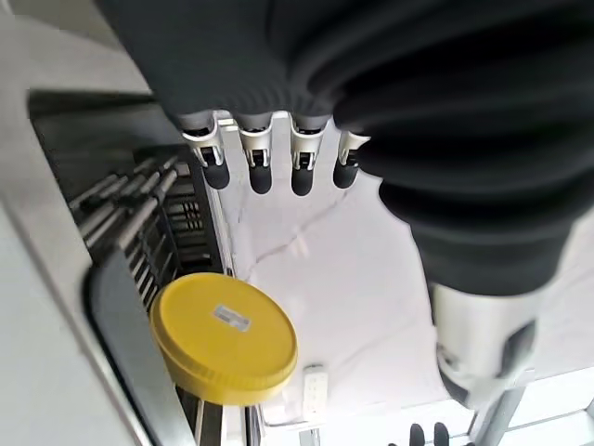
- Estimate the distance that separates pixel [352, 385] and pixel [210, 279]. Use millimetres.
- The distance of pixel [352, 385] from pixel [210, 279] is about 711 mm.
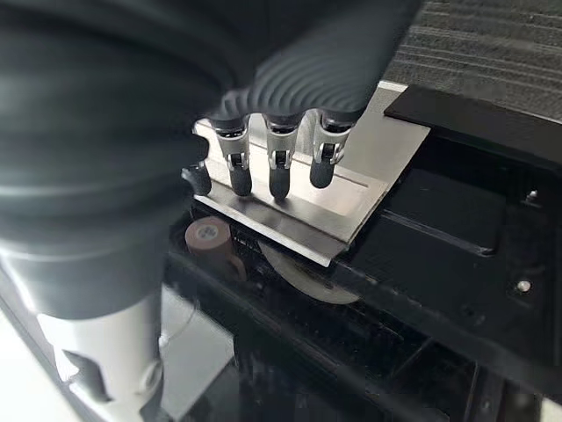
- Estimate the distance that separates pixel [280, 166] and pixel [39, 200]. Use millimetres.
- The distance of pixel [280, 166] from pixel [39, 200] is about 126 mm.
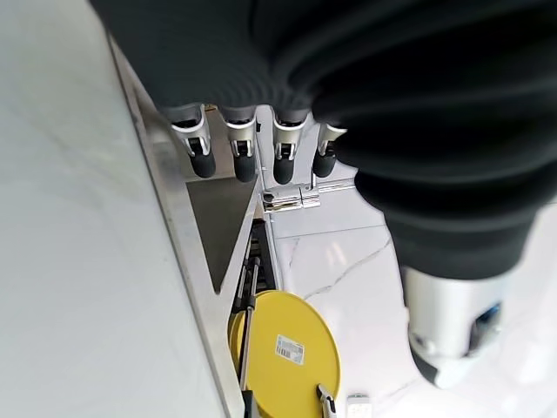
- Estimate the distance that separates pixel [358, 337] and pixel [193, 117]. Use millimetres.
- The distance of pixel [358, 337] from pixel [193, 117] is about 791 mm.
